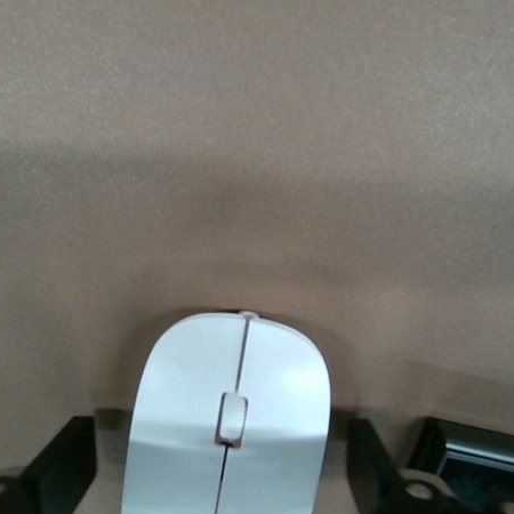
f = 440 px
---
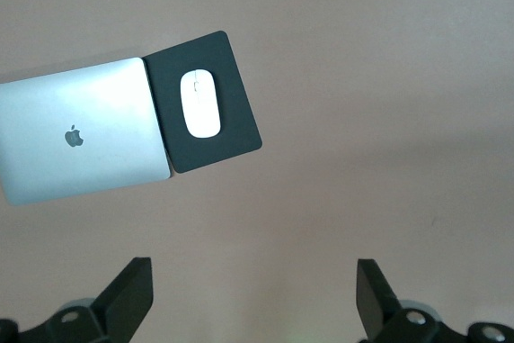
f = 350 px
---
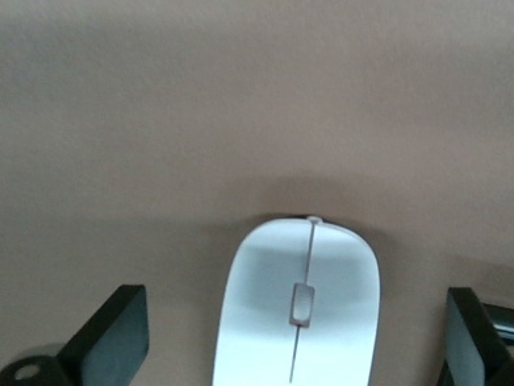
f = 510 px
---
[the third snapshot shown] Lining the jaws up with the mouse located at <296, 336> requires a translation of 1 mm left and 14 mm down.
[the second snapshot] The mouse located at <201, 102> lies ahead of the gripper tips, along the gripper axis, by 420 mm.
